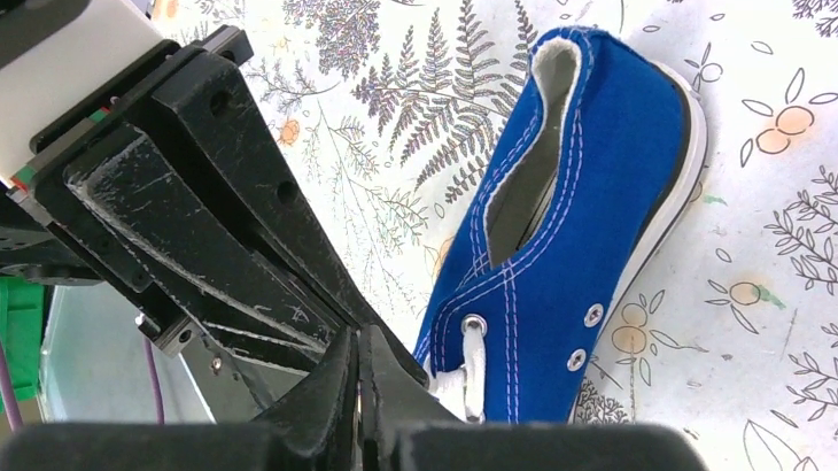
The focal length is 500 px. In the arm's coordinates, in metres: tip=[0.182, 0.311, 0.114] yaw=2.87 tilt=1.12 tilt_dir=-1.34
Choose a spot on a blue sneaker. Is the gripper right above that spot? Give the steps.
Blue sneaker: pixel (596, 163)
Where the gripper would land: (443, 326)
Error right in the image: about 0.053 m
Error up in the image: about 0.050 m
Image right, in the arm's axes = (cos(yaw), sin(yaw)) = (cos(2.87), sin(2.87)) = (-0.963, 0.268)
Image up, in the arm's axes = (-sin(yaw), cos(yaw)) = (-0.268, -0.963)
Move = error right * image right + error up * image up = 0.053 * (-0.963, 0.268) + 0.050 * (-0.268, -0.963) = (-0.064, -0.034) m
Target = tip + move = (0.182, 0.311) + (-0.064, -0.034) = (0.118, 0.277) m
Distance to move = sqrt((-0.064)^2 + (-0.034)^2) = 0.072 m
Lined up (within 0.02 m)? 0.072 >= 0.02, so no
